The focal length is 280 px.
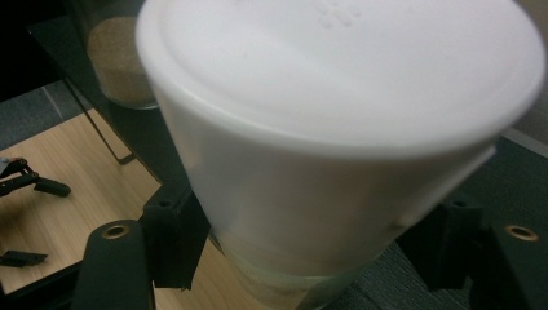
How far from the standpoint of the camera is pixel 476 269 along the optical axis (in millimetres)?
68

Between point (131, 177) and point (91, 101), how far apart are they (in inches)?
8.92

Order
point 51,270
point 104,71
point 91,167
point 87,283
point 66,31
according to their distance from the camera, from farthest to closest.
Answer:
point 91,167 → point 51,270 → point 66,31 → point 104,71 → point 87,283

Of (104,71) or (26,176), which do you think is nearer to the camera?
(104,71)

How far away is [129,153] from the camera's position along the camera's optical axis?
0.441 m

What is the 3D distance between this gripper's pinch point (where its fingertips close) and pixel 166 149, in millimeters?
107

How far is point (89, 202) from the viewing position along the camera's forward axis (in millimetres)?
389

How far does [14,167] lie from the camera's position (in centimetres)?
35.1

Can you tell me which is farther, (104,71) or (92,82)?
(92,82)

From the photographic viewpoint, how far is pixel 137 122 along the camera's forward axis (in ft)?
0.652

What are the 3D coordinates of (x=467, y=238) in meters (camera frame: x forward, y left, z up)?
(0.070, -0.049, -0.021)

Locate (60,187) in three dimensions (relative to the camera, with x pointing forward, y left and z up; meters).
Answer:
(0.375, 0.287, -0.043)

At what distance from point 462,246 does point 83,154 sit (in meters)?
0.510

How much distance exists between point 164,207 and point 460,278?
8.0 cm

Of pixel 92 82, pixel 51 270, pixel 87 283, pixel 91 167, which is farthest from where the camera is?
pixel 91 167

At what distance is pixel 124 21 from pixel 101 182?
32.2 cm

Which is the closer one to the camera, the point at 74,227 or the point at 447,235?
the point at 447,235

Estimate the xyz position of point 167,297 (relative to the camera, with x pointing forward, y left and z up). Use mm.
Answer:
(316, 120, -161)

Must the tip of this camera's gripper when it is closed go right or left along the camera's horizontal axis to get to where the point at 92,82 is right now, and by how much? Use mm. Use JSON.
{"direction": "left", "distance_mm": 154}

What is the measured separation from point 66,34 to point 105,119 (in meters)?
0.129

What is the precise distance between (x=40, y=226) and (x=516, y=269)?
47.7 centimetres

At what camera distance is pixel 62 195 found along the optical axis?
386 millimetres

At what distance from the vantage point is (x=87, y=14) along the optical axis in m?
0.157

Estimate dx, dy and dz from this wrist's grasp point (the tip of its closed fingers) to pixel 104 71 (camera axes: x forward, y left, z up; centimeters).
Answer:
(6.7, 11.8, 6.3)

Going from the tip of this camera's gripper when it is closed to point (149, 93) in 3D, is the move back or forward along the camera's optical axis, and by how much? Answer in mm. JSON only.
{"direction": "forward", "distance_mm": 79}

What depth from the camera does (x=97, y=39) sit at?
0.542 ft

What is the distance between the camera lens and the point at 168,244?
0.071m
